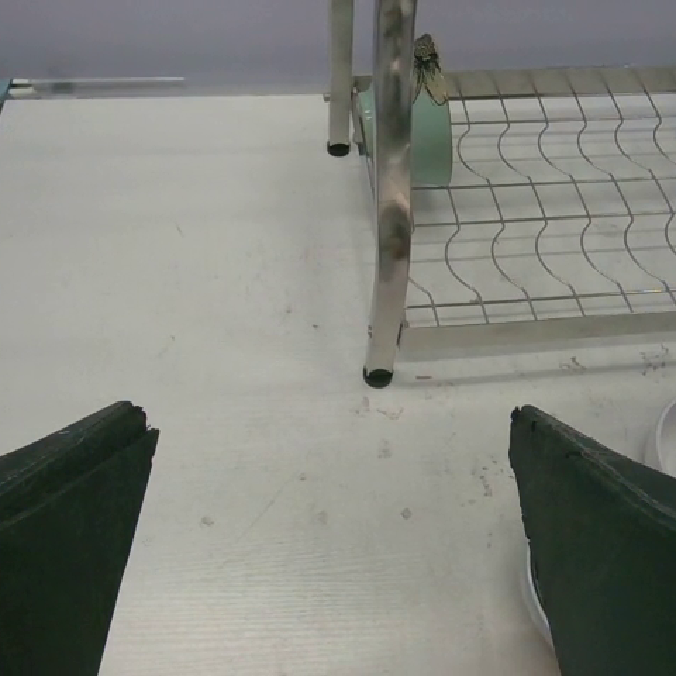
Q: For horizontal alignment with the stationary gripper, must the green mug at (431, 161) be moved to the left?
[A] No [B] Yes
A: B
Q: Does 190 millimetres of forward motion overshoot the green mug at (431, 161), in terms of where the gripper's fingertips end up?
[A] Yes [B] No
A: B
